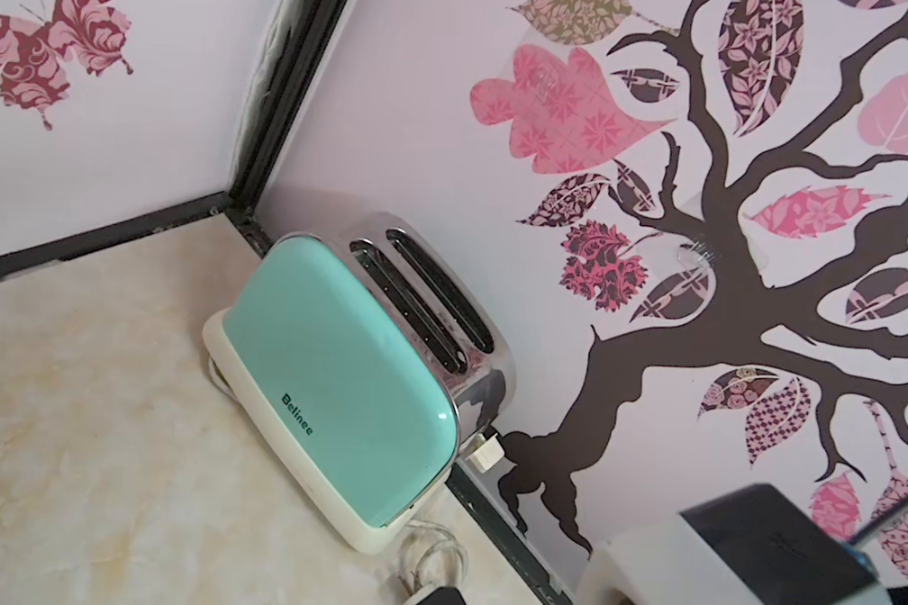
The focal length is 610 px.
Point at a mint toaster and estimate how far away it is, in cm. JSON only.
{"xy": [358, 352], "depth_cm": 52.9}
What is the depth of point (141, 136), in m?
0.67
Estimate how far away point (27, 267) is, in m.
0.63
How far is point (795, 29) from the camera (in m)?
0.45
